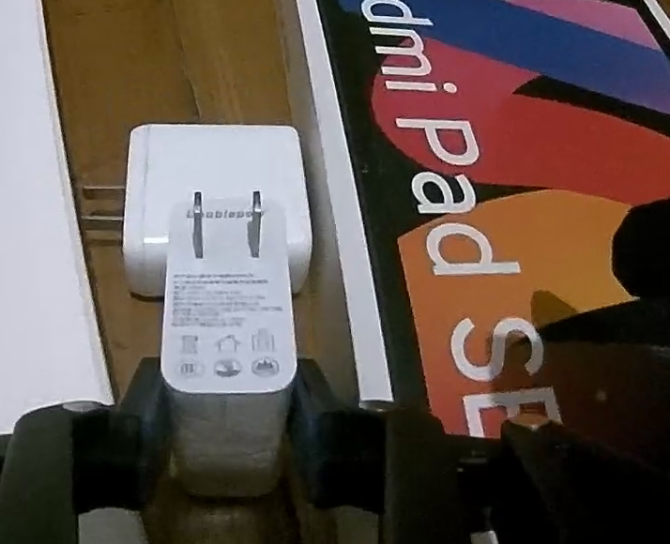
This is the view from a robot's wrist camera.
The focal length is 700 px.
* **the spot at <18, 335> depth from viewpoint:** 164 mm
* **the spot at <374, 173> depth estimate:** 199 mm
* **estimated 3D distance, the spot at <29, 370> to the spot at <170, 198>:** 65 mm
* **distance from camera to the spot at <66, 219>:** 184 mm
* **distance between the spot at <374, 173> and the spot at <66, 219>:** 88 mm
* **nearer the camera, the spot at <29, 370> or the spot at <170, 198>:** the spot at <29, 370>
